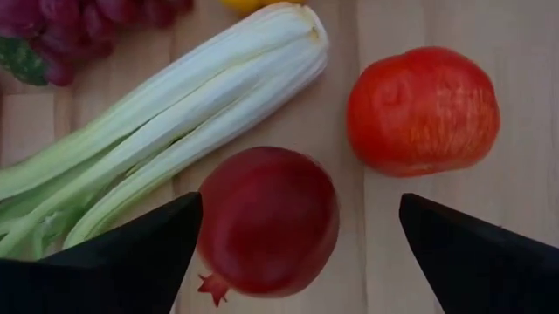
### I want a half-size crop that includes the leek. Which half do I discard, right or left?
Right.

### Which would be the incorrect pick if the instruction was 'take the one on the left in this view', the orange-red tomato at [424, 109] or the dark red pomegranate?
The orange-red tomato.

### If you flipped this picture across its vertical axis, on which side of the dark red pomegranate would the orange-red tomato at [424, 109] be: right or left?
Left.

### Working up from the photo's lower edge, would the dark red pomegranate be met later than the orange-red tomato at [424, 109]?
No.

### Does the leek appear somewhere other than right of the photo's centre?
Yes.

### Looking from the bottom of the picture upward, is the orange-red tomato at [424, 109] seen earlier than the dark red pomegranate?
No.

